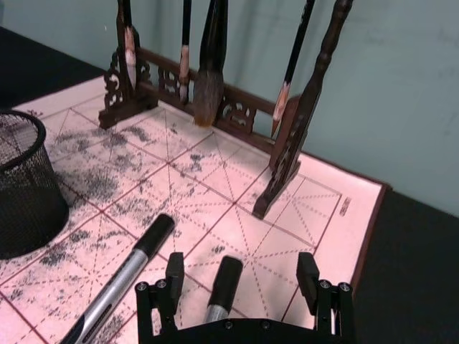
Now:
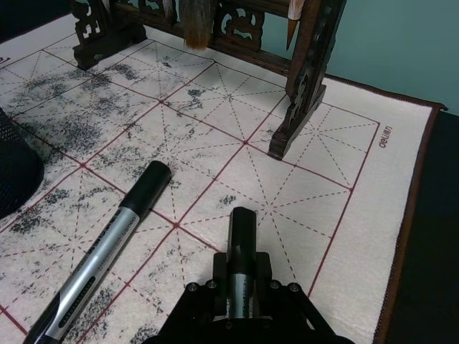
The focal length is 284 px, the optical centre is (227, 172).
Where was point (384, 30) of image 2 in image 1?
[345, 124]
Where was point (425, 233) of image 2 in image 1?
[369, 287]
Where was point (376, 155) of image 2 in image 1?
[336, 221]
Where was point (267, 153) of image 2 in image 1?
[251, 212]
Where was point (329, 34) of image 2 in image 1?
[302, 132]
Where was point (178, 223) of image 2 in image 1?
hidden
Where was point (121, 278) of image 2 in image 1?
[130, 307]
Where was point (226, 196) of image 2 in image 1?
[217, 246]
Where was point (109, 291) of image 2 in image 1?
[120, 317]
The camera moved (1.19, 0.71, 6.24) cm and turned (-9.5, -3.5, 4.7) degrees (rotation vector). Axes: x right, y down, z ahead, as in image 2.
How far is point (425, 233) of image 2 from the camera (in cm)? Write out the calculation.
In image 1: (369, 287)
Lens distortion: small
Corrected for the turn = (369, 287) rotated by (9.5, 3.5, -4.7) degrees = (391, 226)
Shift in x = 391 - 425 = -34 px
Pixels from centre = 391 - 227 = 164 px
Depth = (focal length × move right - pixels from centre × move ahead) / shift = (284 × 1.19 - 164 × 6.24) / (-34) = (337.96 - 1023.36) / (-34) = -685.4 / (-34) = 20.2 cm
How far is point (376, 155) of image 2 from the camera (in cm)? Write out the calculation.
In image 1: (336, 221)
Lens distortion: small
Corrected for the turn = (336, 221) rotated by (9.5, 3.5, -4.7) degrees = (357, 164)
Shift in x = 357 - 376 = -19 px
Pixels from centre = 357 - 227 = 130 px
Depth = (focal length × move right - pixels from centre × move ahead) / shift = (284 × 1.19 - 130 × 6.24) / (-19) = (337.96 - 811.2) / (-19) = -473.24 / (-19) = 24.9 cm
